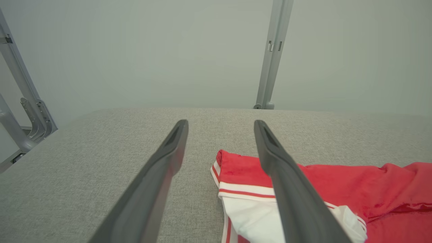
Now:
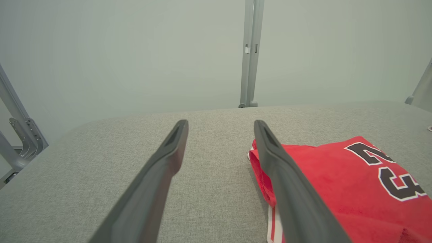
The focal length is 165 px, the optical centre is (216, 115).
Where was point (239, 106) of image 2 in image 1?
[254, 106]
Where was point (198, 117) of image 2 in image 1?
[215, 117]
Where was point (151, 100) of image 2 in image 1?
[163, 92]
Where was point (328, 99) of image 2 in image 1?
[350, 107]
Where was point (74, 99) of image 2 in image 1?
[85, 85]
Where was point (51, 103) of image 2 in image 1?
[62, 86]
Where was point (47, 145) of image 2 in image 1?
[56, 128]
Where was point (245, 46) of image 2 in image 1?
[268, 43]
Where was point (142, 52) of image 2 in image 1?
[158, 41]
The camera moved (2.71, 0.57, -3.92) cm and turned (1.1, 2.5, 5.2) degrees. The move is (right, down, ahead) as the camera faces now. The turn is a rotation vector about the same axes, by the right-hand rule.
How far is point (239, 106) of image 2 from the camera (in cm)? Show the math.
Match in image 1: (254, 106)
Lens distortion: small
Without the rotation = (254, 106) rotated by (-1.1, -2.5, -5.2) degrees = (246, 106)
Disparity in x = 246 − 239 = 7 px, too small to triangulate
Depth by eye ≈ 80.5 cm
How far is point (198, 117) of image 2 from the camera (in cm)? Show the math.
Match in image 1: (215, 117)
Lens distortion: small
Without the rotation = (215, 117) rotated by (-1.1, -2.5, -5.2) degrees = (208, 121)
Disparity in x = 208 − 198 = 10 px
Pixels from centre = 208 − 216 = -8 px
Depth = (focal length × move right − pixels from centre × move ahead) ÷ disparity = (165 × 2.71 − (-8) × (-3.92)) ÷ 10 = (447.15 − 31.36) ÷ 10 = 415.79 ÷ 10 = 41.6 cm
